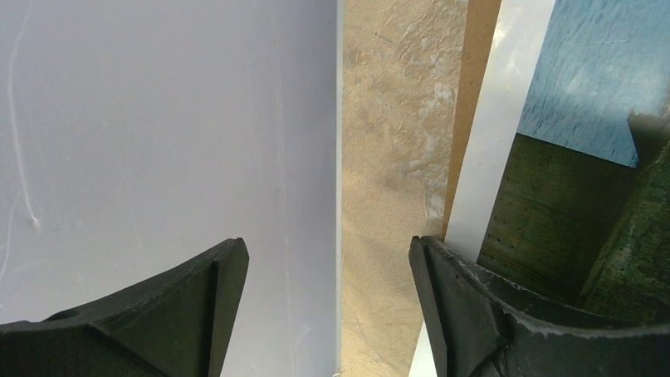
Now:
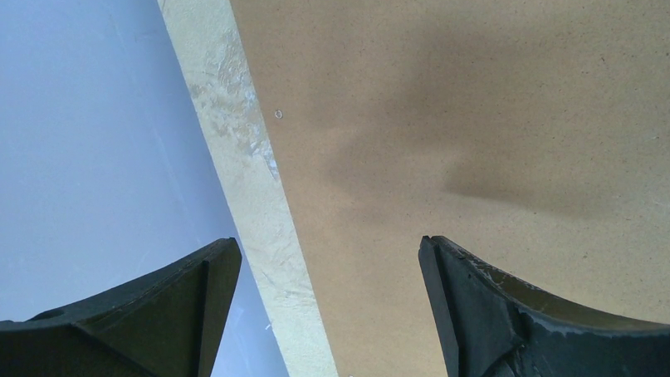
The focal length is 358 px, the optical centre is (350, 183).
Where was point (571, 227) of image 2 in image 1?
out of view
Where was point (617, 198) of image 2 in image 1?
out of view
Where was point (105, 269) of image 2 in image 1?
[171, 256]
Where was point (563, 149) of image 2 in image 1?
out of view
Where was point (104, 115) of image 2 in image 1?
[223, 58]
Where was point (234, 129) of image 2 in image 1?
[392, 131]
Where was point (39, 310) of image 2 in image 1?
[83, 291]
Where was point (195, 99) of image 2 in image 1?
[347, 69]
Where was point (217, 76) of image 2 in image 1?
[396, 46]
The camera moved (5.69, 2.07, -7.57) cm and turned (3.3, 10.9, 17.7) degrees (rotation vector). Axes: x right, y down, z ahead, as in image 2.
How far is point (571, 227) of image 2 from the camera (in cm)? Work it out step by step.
Same point in image 1: out of view, so can't triangulate
Depth by eye ≈ 15.3 cm
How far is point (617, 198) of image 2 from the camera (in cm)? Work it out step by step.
Same point in image 1: out of view, so can't triangulate
Depth by eye ≈ 14.1 cm
